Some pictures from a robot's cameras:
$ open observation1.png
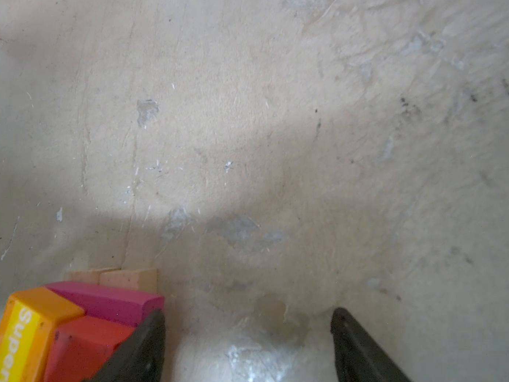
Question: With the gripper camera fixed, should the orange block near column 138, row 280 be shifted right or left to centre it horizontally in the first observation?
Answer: right

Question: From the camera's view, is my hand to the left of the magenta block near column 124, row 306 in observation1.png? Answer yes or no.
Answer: No

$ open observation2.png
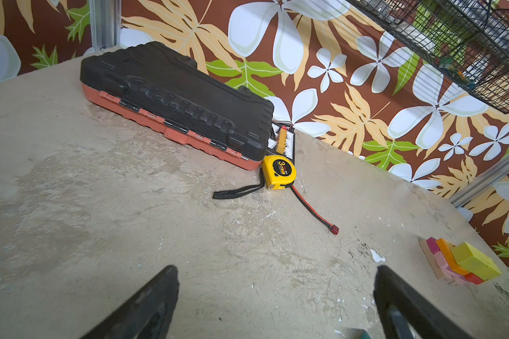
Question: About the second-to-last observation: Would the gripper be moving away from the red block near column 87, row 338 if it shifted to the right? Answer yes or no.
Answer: Yes

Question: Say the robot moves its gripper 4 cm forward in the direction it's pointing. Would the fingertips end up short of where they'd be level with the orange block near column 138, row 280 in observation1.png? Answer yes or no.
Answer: No

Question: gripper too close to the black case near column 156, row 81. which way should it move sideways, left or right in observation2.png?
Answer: right

